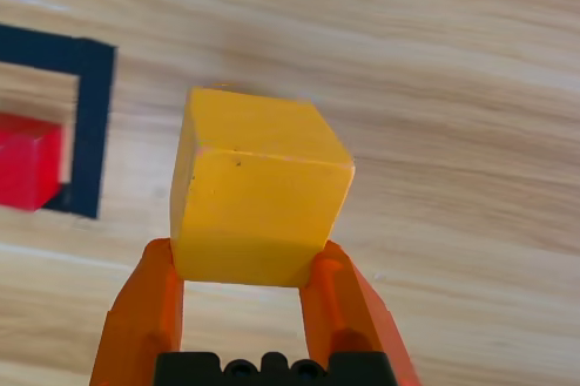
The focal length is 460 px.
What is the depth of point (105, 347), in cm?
9.9
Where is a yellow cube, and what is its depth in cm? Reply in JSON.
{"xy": [264, 173], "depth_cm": 10.5}
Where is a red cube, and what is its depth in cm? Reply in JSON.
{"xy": [6, 151], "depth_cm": 22.7}
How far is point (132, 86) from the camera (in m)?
0.254
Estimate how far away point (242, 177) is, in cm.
10.5
